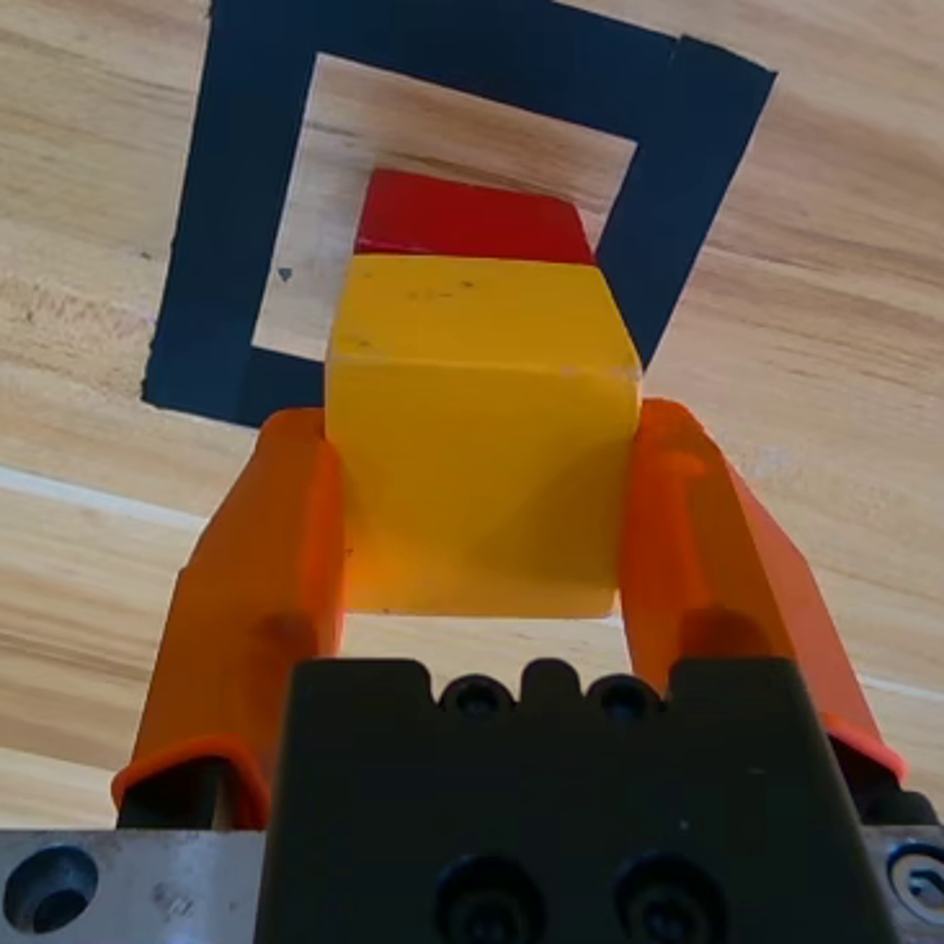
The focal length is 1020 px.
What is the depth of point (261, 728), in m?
0.09
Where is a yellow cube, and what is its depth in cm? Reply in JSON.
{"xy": [483, 375], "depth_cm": 12.8}
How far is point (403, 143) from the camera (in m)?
0.19
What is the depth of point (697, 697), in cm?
8.0
